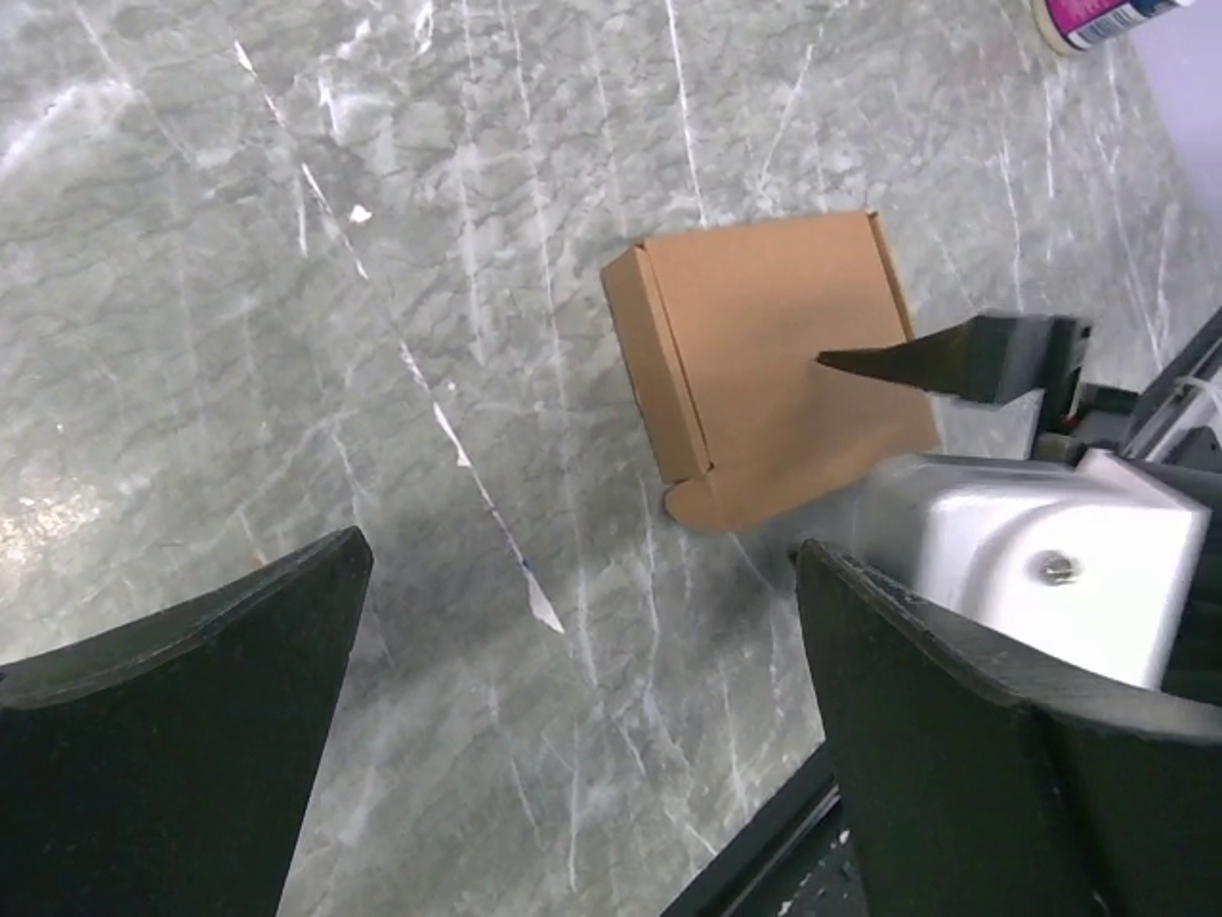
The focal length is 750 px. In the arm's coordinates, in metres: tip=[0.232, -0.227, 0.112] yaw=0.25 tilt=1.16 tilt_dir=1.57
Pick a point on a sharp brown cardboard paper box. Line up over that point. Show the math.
Sharp brown cardboard paper box: pixel (728, 314)
Spot straight below the gripper: (431, 577)
Gap right in the image: about 0.095 m
Gap up in the image: about 0.098 m
Image right, in the arm's axes = (cos(yaw), sin(yaw)) = (cos(0.25), sin(0.25)) = (0.969, 0.247)
Image up, in the arm's axes = (-sin(yaw), cos(yaw)) = (-0.247, 0.969)
Move = gap right * image right + gap up * image up = 0.095 * (0.969, 0.247) + 0.098 * (-0.247, 0.969) = (0.068, 0.118) m
New position = tip + move = (0.232, -0.227) + (0.068, 0.118) = (0.300, -0.109) m
Distance to move = sqrt(0.068^2 + 0.118^2) = 0.136 m
Lined up to begin with (within 0.02 m)? 0.136 >= 0.02, so no
